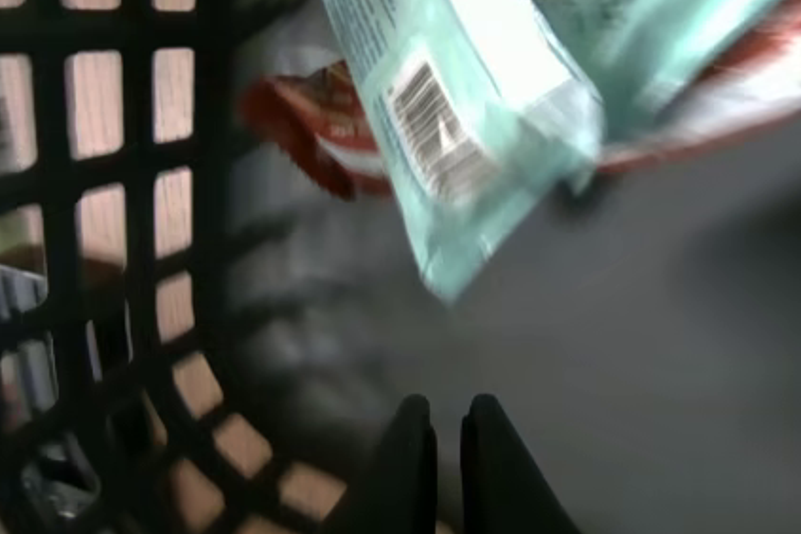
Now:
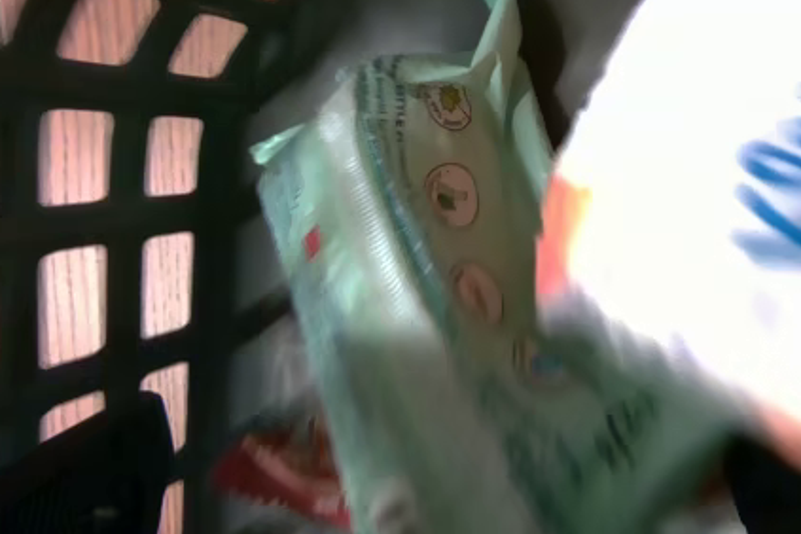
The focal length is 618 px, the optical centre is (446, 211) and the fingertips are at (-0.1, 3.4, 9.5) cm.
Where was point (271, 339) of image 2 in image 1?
[272, 35]
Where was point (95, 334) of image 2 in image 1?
out of view
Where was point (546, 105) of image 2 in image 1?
out of view
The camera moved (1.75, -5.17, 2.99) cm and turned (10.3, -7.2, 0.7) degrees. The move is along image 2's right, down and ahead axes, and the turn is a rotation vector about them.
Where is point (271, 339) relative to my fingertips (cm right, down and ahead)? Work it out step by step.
Same point in image 1: (272, 35)
Lens distortion: small
Without the rotation = (272, 35) rotated by (-10.3, 7.2, -0.7) degrees = (356, 155)
Disparity in y = 155 - 339 = -184 px
Pixels from centre = 155 - 211 = -56 px
Depth = (focal length * move down - pixels from centre * move ahead) / disparity = (618 * (-5.17) - (-56) * 2.99) / (-184) = (-3195.06 - (-167.44)) / (-184) = -3027.62 / (-184) = 16.5 cm
Right of the camera = (x - centre x) * depth / focal length = (271 - 446) * 16.5 / 618 = -4.7 cm
Down from the camera = (y - centre y) * depth / focal length = (339 - 211) * 16.5 / 618 = 3.4 cm
From the fingertips = (right, down, depth) - fingertips = (-4.7, 3.4, 16.5) - (-0.1, 3.4, 9.5) = (-4.6, 0.0, 7.0) cm
Between the fingers? no
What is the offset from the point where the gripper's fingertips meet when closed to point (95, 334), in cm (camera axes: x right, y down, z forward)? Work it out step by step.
Same point in image 1: out of view, so can't triangulate
Depth by eye: about 13.6 cm
Right of the camera = (x - centre x) * depth / focal length = (95 - 446) * 13.6 / 618 = -7.7 cm
Down from the camera = (y - centre y) * depth / focal length = (334 - 211) * 13.6 / 618 = 2.7 cm
From the fingertips = (right, down, depth) - fingertips = (-7.7, 2.7, 13.6) - (-0.1, 3.4, 9.5) = (-7.6, -0.7, 4.1) cm
Between the fingers? no
